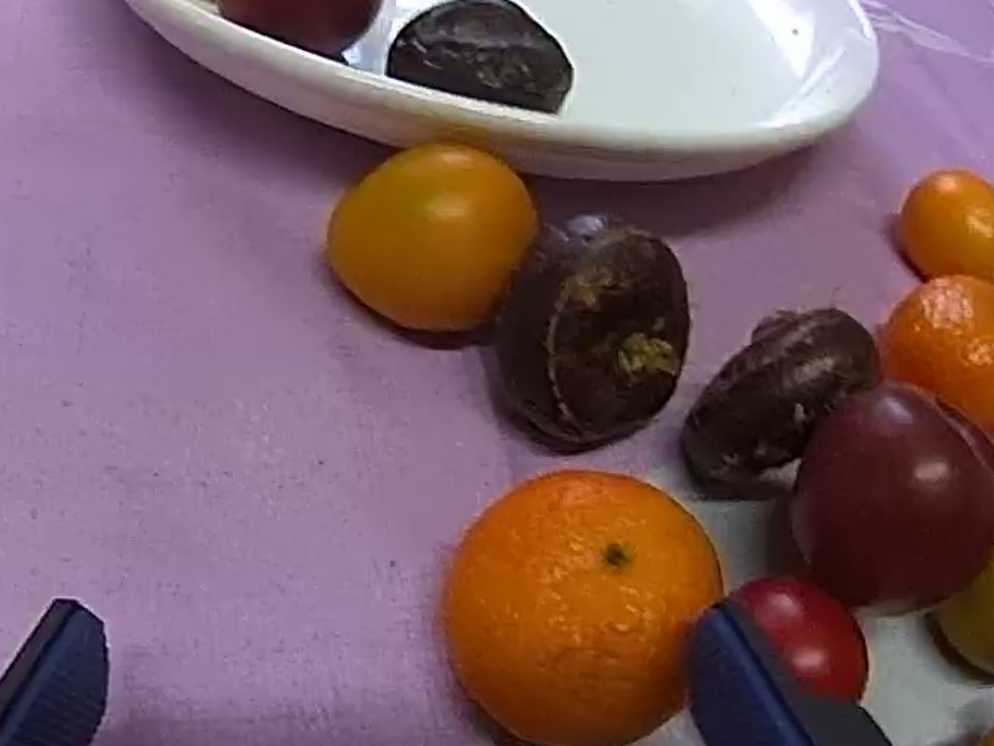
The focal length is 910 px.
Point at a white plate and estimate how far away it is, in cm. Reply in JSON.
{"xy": [717, 43], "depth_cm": 27.4}
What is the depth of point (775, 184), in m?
0.242
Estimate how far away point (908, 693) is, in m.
0.152
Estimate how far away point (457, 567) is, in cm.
13.6
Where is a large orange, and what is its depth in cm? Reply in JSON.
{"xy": [576, 592], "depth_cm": 12.3}
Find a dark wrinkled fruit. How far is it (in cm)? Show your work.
Position in the image: (594, 318)
Endpoints: (554, 445), (627, 226)
Size in the image = √((627 - 554)² + (445 - 226)²) = 231 px
Physical size ≈ 4.2 cm
Distance from the camera = focal length · physical size / size in the image = 910 · 4.2 / 231 = 16.5 cm
